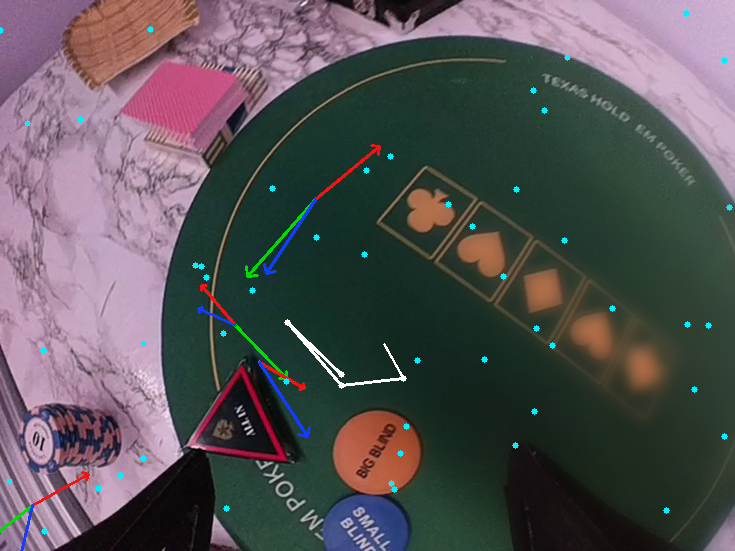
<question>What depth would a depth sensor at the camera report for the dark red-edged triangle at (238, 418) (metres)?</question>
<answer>~0.207 m</answer>
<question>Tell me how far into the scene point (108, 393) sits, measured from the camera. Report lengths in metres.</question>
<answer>~0.226 m</answer>
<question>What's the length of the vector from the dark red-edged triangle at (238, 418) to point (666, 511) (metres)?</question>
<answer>~0.288 m</answer>
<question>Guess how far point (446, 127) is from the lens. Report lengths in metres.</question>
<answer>~0.276 m</answer>
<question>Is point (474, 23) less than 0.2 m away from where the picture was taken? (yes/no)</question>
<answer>no</answer>
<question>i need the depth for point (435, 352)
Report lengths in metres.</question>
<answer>~0.224 m</answer>
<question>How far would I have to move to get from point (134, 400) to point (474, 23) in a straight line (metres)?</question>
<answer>~0.429 m</answer>
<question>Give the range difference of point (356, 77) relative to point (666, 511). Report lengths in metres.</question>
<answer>~0.123 m</answer>
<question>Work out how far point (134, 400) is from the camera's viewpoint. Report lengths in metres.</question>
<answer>~0.224 m</answer>
